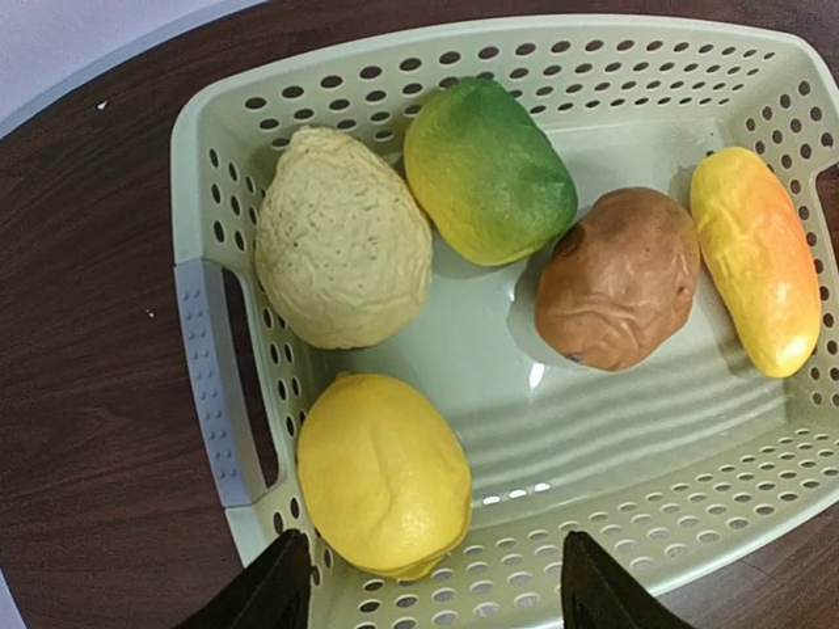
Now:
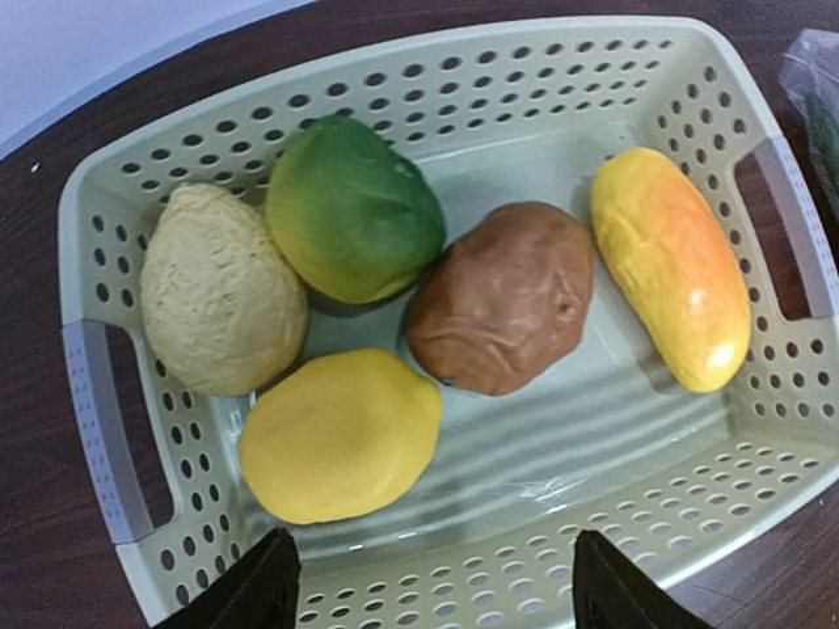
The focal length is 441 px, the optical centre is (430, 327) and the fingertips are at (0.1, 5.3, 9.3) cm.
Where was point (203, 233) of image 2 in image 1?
[342, 175]
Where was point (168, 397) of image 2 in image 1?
[274, 349]
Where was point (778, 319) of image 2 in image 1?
out of view
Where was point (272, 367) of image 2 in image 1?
[403, 317]
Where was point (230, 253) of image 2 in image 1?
[374, 196]
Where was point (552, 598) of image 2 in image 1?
[659, 556]
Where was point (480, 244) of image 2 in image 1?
[610, 226]
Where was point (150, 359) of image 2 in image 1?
[257, 308]
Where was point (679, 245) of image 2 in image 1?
[773, 241]
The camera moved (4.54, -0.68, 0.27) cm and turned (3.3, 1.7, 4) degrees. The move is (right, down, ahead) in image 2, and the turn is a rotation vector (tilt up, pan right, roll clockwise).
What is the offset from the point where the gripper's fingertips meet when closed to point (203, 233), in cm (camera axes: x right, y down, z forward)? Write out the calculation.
In image 1: (342, 175)
Lens distortion: too large to triangulate
Estimated depth ≈ 14.3 cm
Right of the camera ≈ -8.2 cm
Down from the camera ≈ -3.4 cm
From the fingertips = (right, down, depth) - fingertips = (-8.2, -3.4, 14.3) - (0.1, 5.3, 9.3) = (-8.3, -8.7, 5.0) cm
Is that point where the fingertips would close? no
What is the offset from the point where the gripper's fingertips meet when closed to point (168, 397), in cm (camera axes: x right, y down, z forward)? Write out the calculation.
In image 1: (274, 349)
Lens distortion: too large to triangulate
Estimated depth ≈ 16.3 cm
Right of the camera ≈ -11.1 cm
Down from the camera ≈ 3.0 cm
From the fingertips = (right, down, depth) - fingertips = (-11.1, 3.0, 16.3) - (0.1, 5.3, 9.3) = (-11.2, -2.3, 7.0) cm
Is that point where the fingertips would close? no
